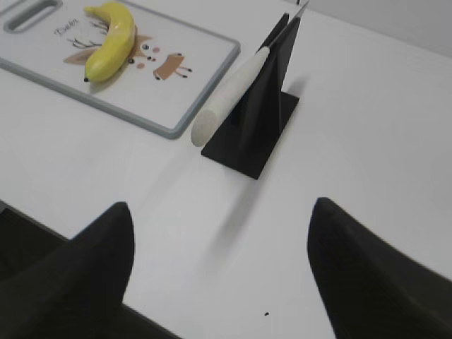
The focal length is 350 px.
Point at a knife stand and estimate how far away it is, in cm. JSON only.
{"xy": [242, 144], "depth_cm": 38.7}
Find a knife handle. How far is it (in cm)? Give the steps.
Location: (224, 98)
Edges: (219, 87), (237, 101)
Span in the image = √((237 − 219)² + (101 − 87)²) = 23 px
Real span ≈ 1.9 cm
Depth = focal length × real span / span in the image = 350 × 1.9 / 23 = 28.9 cm
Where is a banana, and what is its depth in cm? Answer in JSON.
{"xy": [107, 59], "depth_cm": 46.2}
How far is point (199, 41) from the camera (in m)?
0.545
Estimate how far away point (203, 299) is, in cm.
32.5
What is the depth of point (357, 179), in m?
0.418
